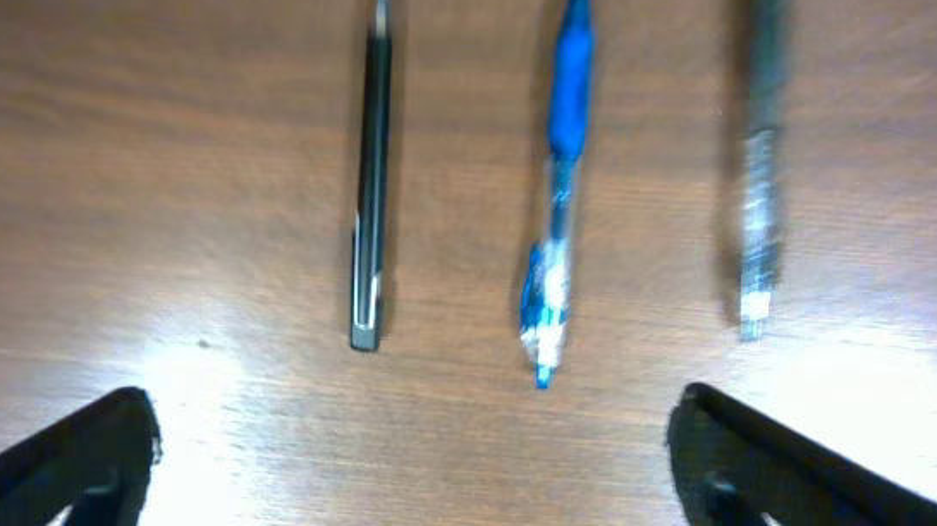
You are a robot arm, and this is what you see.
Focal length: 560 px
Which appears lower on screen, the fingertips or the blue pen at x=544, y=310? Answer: the fingertips
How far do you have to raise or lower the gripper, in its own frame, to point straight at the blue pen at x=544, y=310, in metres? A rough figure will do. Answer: 0.05 metres down
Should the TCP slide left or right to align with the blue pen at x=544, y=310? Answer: right
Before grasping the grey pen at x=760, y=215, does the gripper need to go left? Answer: no
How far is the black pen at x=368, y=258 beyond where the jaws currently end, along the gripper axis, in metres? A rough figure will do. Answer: 0.11 metres
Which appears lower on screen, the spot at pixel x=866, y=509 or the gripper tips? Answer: the spot at pixel x=866, y=509
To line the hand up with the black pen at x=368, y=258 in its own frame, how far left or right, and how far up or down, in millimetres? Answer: 19 millimetres to the left, then 33 millimetres down
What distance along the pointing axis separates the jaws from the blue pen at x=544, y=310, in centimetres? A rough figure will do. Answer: 10 centimetres
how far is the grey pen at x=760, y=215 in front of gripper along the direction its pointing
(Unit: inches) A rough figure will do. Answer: 4 inches
